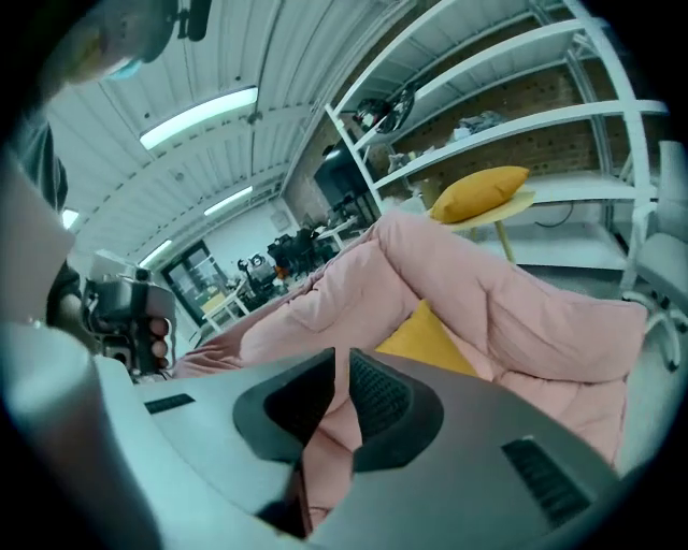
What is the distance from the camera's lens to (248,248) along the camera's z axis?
15.963ft

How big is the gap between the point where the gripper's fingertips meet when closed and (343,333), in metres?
0.187

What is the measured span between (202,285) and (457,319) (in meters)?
6.414

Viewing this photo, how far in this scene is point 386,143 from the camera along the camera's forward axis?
5.124 feet

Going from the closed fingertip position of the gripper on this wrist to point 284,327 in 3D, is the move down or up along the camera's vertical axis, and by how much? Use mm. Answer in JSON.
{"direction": "down", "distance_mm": 38}

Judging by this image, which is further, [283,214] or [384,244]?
[283,214]

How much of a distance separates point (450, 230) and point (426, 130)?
5.256 feet

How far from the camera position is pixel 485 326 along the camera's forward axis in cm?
29.6

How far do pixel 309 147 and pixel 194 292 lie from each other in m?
5.550

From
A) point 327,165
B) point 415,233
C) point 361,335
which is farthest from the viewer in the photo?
point 327,165

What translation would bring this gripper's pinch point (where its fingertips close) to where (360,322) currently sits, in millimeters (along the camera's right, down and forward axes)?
(37, 45, 196)

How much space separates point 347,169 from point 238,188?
10.048ft

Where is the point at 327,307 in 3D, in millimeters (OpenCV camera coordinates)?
(-31, 63, 279)

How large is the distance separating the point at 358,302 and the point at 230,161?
12.106 ft

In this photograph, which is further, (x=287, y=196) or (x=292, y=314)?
(x=287, y=196)

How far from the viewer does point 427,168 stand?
1526 mm

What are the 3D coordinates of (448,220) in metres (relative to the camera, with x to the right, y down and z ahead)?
(0.358, -0.177, 0.490)

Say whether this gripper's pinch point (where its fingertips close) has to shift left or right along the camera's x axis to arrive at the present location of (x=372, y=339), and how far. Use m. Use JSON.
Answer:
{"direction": "right", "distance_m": 0.062}

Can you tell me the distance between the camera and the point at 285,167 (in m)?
3.747

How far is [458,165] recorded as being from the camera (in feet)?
4.122

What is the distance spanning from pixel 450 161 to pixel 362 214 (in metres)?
1.424

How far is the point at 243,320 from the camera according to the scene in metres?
0.267

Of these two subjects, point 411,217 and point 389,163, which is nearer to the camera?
point 411,217

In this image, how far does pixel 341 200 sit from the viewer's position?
2380 millimetres

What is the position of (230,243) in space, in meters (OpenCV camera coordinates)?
(-3.744, -0.941, 4.632)

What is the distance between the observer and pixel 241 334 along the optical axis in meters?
0.252

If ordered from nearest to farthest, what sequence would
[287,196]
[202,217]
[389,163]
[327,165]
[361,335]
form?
1. [361,335]
2. [389,163]
3. [327,165]
4. [202,217]
5. [287,196]
